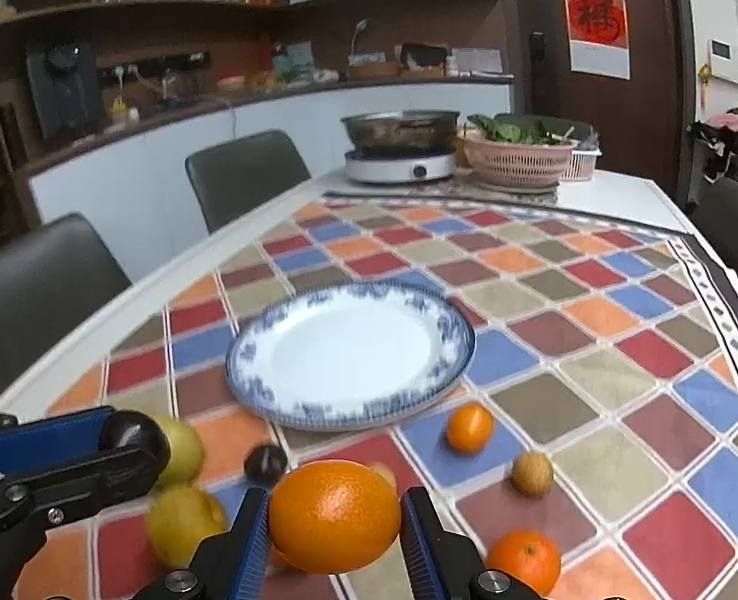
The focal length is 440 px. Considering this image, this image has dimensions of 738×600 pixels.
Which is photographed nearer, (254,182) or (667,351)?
(667,351)

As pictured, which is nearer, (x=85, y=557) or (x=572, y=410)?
(x=85, y=557)

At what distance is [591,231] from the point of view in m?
0.625

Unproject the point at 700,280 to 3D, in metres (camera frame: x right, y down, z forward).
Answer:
(0.461, -0.053, 0.477)

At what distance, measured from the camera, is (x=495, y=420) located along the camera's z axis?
293 mm

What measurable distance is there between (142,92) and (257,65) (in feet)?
2.830

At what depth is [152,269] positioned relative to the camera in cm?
117.6

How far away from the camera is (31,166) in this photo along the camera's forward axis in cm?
78.3

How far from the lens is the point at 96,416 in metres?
0.132

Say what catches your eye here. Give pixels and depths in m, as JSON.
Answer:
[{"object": "orange", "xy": [335, 516], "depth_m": 0.094}]

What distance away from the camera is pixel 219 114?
1.364m

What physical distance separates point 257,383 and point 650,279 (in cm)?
48.5

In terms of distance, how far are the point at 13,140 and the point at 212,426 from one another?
122.1 cm

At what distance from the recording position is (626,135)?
6.375ft

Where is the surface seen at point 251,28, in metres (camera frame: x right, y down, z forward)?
(-0.592, -1.532, 2.001)

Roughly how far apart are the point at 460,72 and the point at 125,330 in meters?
2.038

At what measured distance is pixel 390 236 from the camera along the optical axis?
62.9cm
